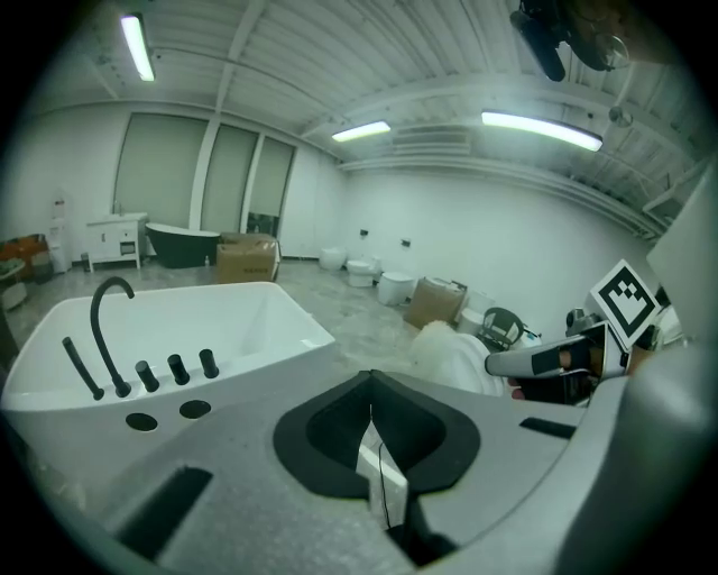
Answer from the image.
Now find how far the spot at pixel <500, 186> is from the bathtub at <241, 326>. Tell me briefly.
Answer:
~3.68 m
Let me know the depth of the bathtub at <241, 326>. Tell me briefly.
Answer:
Around 0.99 m.
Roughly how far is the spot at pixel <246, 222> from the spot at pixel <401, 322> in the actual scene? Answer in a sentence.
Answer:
It's about 3.55 m.
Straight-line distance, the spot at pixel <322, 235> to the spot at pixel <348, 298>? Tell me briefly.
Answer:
Approximately 2.39 m.
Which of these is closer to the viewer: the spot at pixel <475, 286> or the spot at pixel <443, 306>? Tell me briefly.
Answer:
The spot at pixel <443, 306>.
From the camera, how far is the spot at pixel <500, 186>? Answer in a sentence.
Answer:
It's 2.04 m away.
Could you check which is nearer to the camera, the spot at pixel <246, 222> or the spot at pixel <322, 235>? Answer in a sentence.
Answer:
The spot at pixel <246, 222> is nearer.
